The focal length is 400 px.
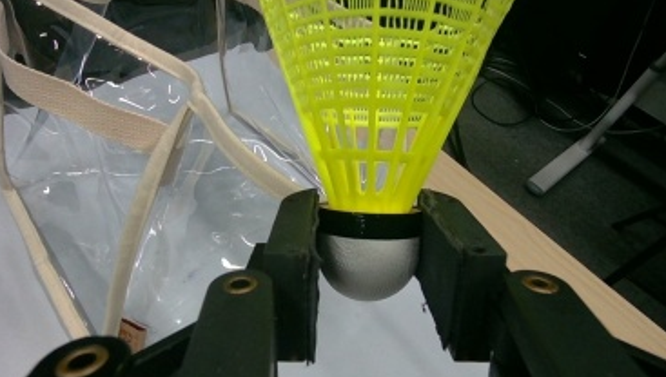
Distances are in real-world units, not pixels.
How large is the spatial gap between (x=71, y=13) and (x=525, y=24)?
1.81 m

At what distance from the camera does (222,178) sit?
1.283ft

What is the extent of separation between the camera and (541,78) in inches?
67.19

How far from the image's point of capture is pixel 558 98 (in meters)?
1.64

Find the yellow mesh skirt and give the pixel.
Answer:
[378, 82]

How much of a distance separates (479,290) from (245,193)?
332mm

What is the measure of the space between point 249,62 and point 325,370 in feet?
1.26

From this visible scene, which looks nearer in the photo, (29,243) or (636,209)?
(29,243)

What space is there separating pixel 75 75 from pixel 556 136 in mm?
1628

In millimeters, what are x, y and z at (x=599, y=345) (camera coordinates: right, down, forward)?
(38, 22, 54)

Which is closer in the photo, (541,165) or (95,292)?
(95,292)

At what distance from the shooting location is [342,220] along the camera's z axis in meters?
0.09

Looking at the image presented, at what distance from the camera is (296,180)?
40.5 centimetres

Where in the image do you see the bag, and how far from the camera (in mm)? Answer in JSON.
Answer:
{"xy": [106, 154], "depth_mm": 371}

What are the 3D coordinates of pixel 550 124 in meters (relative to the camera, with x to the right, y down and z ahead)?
(0.864, -0.255, 1.558)

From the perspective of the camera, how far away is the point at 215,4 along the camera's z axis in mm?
376

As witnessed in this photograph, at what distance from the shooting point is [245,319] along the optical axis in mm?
60

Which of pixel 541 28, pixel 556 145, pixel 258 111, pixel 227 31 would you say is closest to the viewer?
pixel 227 31

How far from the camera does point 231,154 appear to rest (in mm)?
164
